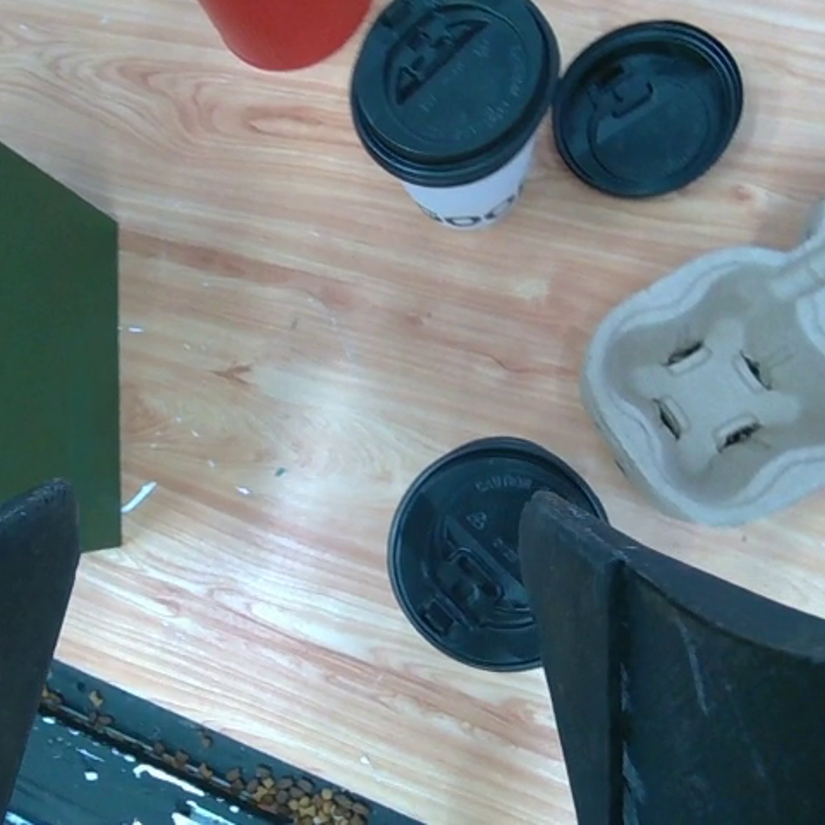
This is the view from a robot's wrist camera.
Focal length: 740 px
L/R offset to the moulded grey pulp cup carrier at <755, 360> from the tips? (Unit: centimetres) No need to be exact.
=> 20 right
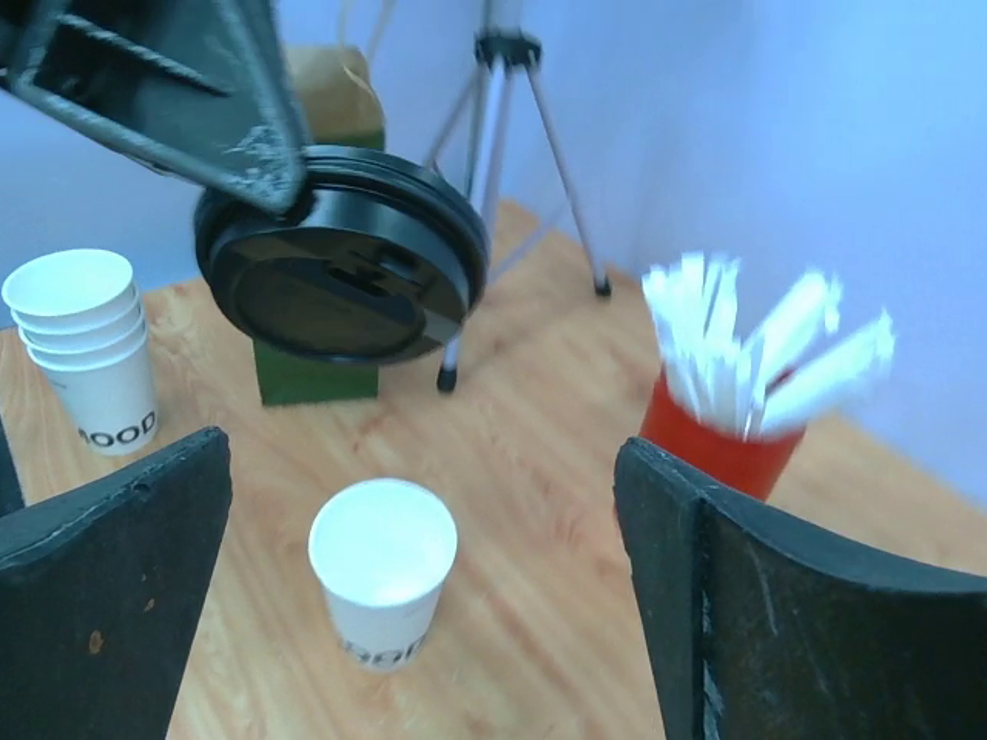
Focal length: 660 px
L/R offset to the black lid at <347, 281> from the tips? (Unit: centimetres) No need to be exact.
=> 2 left
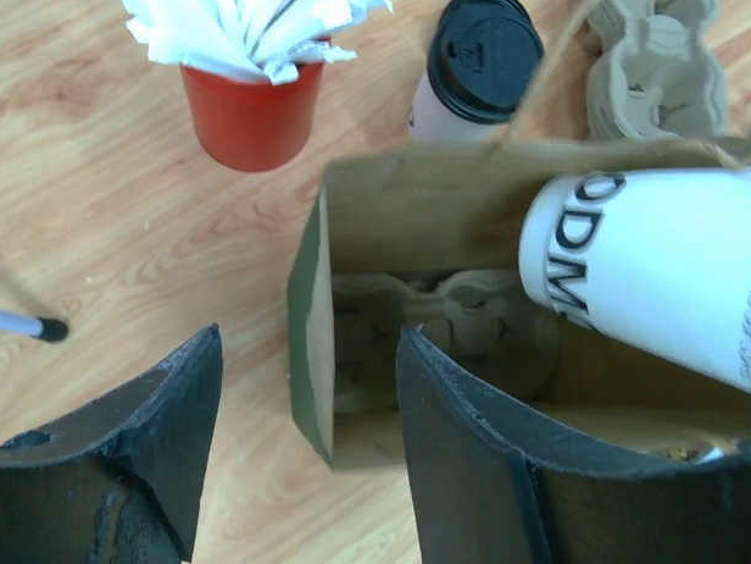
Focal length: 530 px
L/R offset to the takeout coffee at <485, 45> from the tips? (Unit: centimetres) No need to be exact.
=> 12 right
